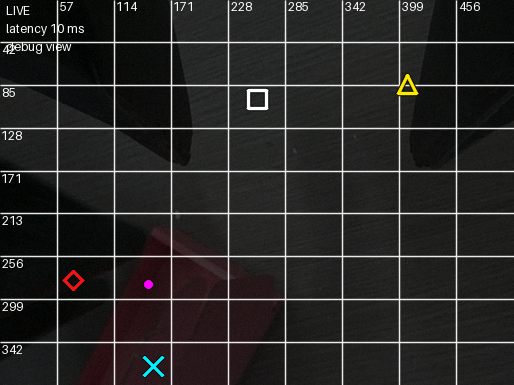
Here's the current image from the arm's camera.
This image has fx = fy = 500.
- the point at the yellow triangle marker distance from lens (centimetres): 26
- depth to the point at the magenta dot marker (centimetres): 30
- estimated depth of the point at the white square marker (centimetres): 29
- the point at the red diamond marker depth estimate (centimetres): 22
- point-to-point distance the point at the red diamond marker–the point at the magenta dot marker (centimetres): 8
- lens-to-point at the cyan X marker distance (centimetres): 18
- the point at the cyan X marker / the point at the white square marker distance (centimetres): 16
